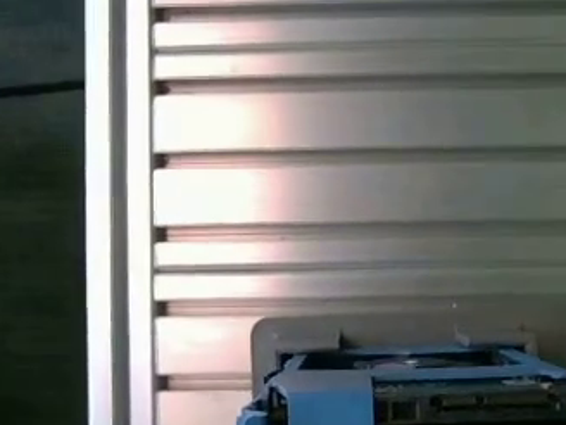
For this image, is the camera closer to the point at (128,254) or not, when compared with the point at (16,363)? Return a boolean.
true

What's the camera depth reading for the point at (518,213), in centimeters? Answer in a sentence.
Its depth is about 35.5 cm.

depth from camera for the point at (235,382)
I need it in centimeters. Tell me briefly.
Around 36.5 cm.

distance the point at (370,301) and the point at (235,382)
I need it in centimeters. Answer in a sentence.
I'd say 8.4 cm.

